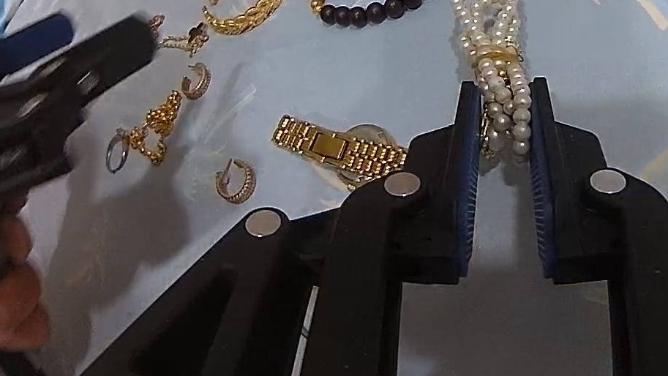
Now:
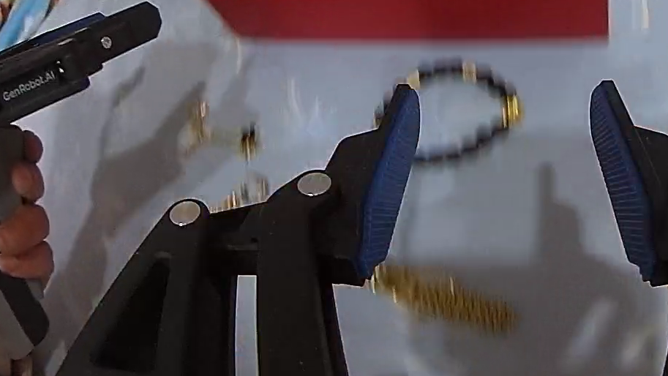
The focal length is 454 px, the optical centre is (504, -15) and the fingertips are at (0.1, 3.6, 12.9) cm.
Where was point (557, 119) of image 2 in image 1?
out of view
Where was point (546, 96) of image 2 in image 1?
out of view
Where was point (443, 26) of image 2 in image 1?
out of view
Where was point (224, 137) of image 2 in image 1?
[176, 42]
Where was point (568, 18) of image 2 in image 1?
out of view
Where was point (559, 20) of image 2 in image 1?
out of view
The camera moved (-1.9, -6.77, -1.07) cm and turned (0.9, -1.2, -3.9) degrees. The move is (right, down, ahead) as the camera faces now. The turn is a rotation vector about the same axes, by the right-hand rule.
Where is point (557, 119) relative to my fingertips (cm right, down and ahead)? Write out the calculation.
Match in image 1: out of view, so can't triangulate
Estimated depth ≈ 19.9 cm
Right of the camera ≈ 2.4 cm
Down from the camera ≈ 6.1 cm
From the fingertips = (right, down, depth) - fingertips = (2.4, 6.1, 19.9) - (0.1, 3.6, 12.9) = (2.3, 2.5, 7.0) cm
Would the fingertips close on that exact spot? no
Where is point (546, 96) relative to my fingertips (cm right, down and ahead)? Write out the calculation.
Match in image 1: out of view, so can't triangulate
Estimated depth ≈ 20.8 cm
Right of the camera = (x - centre x) · depth / focal length = (546 - 504) · 20.8 / 454 = 1.9 cm
Down from the camera = (y - centre y) · depth / focal length = (96 - (-15)) · 20.8 / 454 = 5.1 cm
From the fingertips = (right, down, depth) - fingertips = (1.9, 5.1, 20.8) - (0.1, 3.6, 12.9) = (1.8, 1.5, 7.9) cm
Would the fingertips close on that exact spot? no
